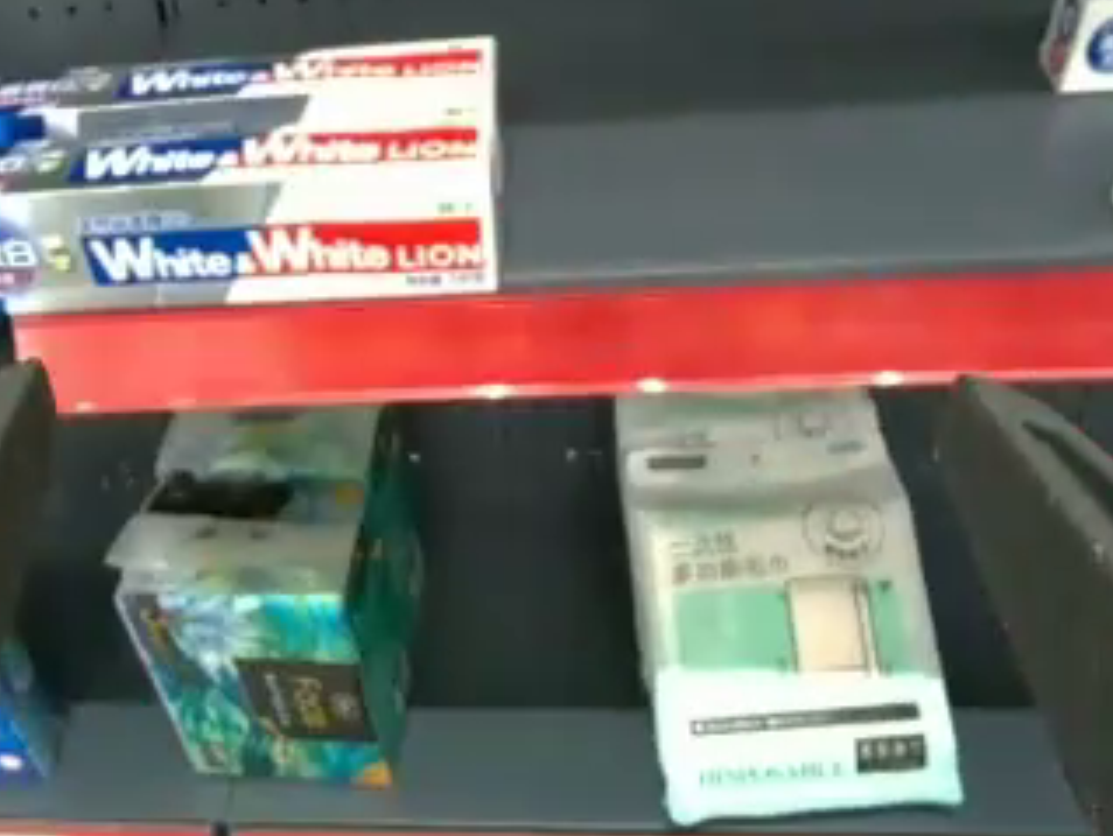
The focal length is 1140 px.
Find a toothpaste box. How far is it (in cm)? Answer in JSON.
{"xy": [292, 215], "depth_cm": 41.1}
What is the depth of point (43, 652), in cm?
82.8
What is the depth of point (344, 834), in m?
0.700
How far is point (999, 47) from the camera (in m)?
0.531
